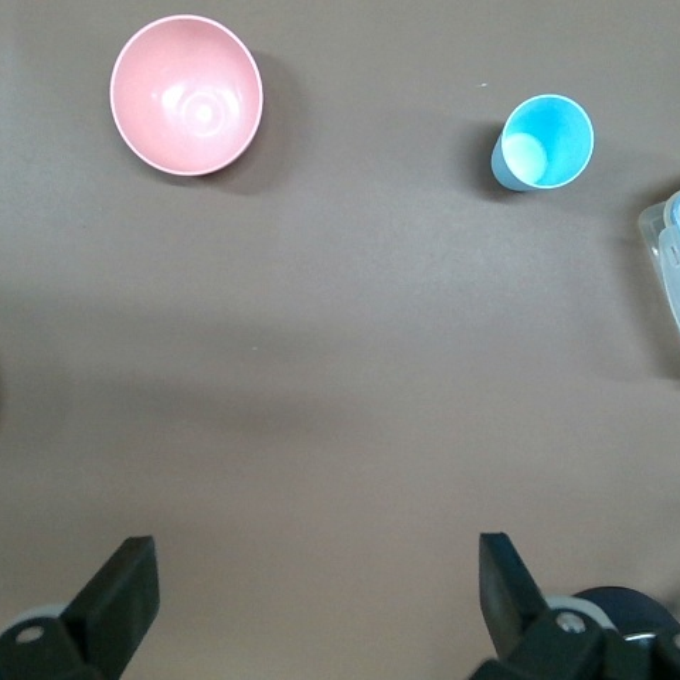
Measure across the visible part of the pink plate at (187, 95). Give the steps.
Physical size ~ 13.9 cm
Edges: (111, 95), (262, 95)
Size in the image = 262 - 111 = 151 px
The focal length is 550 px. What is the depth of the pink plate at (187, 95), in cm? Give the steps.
Distance = focal length * physical size / size in the image = 550 * 13.9 / 151 = 50.6 cm
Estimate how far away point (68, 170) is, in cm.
54.5
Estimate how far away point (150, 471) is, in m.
0.57
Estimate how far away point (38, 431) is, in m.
0.57
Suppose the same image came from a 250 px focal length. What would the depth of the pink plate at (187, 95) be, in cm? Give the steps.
Distance = focal length * physical size / size in the image = 250 * 13.9 / 151 = 23.0 cm
